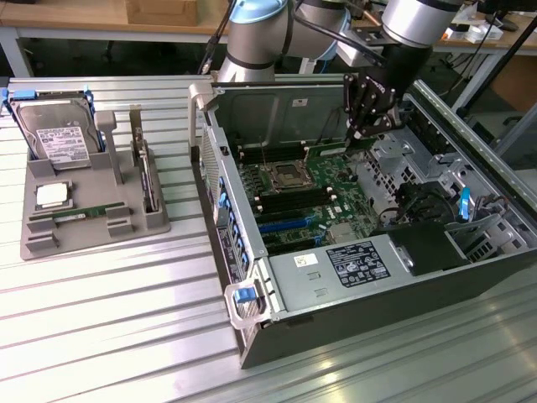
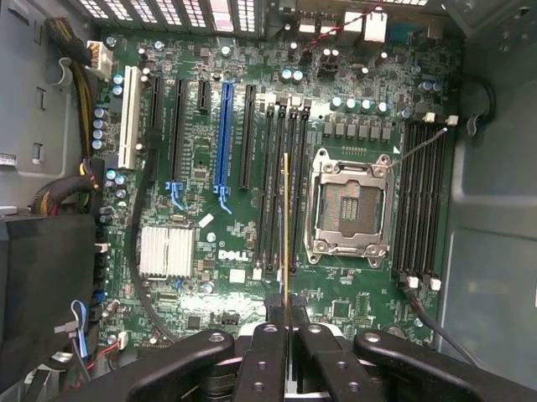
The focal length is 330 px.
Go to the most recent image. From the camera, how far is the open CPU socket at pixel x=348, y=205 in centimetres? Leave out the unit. 29.5
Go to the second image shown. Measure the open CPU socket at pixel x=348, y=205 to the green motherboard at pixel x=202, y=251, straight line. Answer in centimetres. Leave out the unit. 13.7
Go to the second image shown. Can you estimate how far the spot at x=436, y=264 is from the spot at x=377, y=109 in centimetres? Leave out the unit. 15.0
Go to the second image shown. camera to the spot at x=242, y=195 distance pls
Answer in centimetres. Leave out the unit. 29.5
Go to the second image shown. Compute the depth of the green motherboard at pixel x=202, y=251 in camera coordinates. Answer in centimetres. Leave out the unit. 29.6
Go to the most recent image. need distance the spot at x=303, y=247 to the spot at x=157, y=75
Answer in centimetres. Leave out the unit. 19.9
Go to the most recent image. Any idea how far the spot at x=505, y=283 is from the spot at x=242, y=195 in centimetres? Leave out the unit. 21.1
